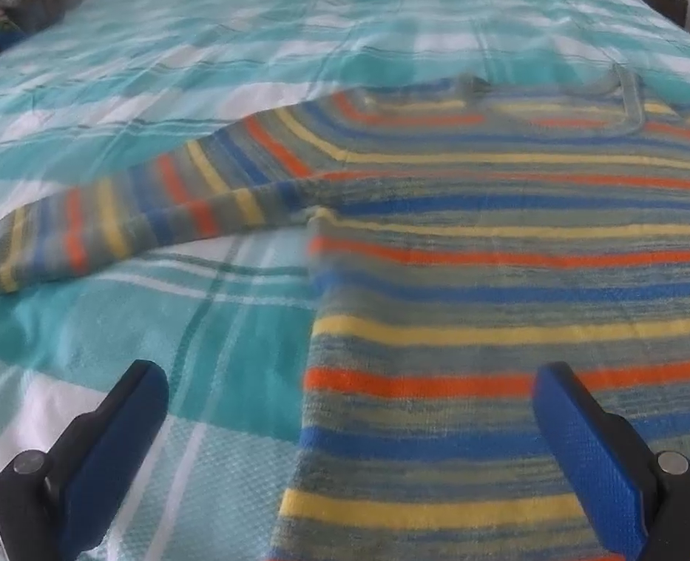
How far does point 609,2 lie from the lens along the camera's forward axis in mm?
748

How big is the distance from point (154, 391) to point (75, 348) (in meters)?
0.141

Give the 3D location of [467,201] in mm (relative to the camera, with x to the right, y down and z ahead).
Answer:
(74, -47, 268)

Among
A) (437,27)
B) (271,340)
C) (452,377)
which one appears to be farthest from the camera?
(437,27)

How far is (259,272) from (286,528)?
5.62 inches

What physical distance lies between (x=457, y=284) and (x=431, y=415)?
0.074 m

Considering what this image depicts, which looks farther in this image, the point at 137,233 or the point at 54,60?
the point at 54,60

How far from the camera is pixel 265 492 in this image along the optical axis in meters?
0.158

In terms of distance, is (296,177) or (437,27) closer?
(296,177)

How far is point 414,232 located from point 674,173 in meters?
0.217

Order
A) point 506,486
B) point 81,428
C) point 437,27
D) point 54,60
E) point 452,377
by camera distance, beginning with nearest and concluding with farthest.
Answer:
1. point 81,428
2. point 506,486
3. point 452,377
4. point 437,27
5. point 54,60

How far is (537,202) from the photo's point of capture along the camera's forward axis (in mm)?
262

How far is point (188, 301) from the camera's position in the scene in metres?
0.233

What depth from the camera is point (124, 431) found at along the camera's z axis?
0.289 ft

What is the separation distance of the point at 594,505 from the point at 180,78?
0.552 meters

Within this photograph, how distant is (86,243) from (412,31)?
1.607ft

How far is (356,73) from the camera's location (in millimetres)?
427

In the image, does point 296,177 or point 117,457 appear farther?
point 296,177

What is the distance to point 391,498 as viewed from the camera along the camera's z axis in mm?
149

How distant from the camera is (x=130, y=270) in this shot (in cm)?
25.2

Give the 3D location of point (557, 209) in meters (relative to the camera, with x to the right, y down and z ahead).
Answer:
(0.130, -0.041, 0.255)

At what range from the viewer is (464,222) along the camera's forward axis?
0.255m

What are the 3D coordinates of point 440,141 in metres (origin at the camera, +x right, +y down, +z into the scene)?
(0.071, -0.102, 0.322)
